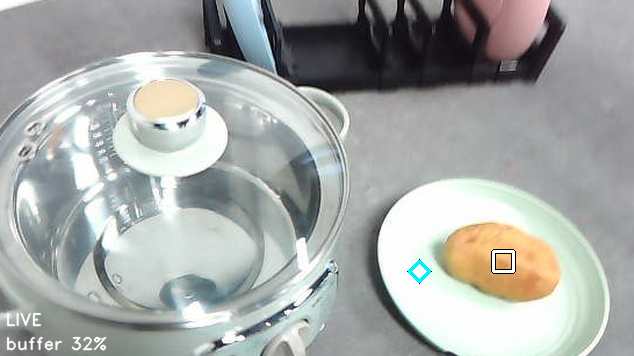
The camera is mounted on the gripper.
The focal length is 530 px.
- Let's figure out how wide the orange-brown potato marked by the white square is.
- Roughly 6.2 centimeters.
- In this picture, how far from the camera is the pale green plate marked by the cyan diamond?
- Roughly 48.8 centimeters.
